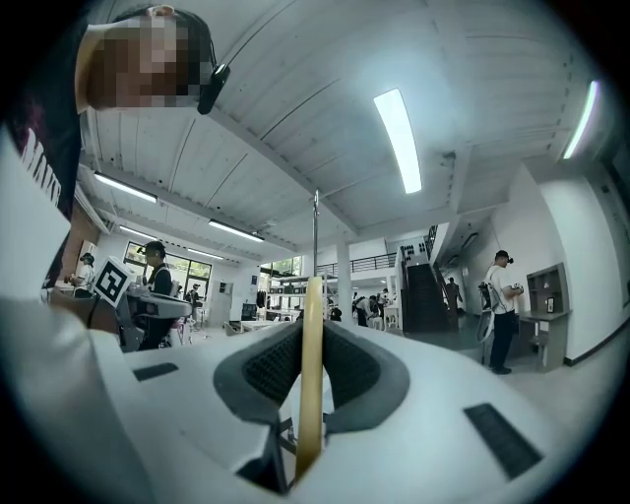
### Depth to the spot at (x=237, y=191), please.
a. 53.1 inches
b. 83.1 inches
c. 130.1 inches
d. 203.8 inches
b

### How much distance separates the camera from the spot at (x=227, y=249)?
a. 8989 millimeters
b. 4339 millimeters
b

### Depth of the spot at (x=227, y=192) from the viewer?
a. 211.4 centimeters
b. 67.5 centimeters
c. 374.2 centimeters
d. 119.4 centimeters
a

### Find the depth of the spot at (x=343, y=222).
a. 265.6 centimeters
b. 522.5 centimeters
a

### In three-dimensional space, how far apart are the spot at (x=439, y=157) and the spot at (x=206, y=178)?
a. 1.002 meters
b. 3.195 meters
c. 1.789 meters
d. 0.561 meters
b

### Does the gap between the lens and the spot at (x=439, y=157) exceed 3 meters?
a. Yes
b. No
b

